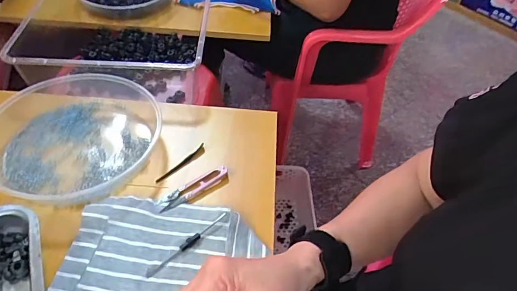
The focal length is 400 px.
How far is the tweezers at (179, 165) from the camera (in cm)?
54.7
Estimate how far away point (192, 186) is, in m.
0.511
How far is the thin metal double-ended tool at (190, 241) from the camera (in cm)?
46.2
